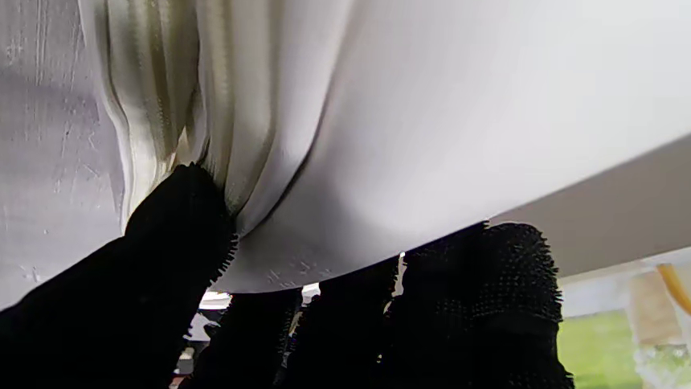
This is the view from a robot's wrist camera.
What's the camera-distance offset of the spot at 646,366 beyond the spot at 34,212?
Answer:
about 26.6 centimetres
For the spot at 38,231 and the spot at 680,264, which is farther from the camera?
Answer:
the spot at 680,264
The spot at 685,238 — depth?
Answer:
about 44.8 centimetres
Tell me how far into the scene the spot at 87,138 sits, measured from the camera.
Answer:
about 21.3 centimetres
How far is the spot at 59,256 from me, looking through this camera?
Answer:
about 35.3 centimetres
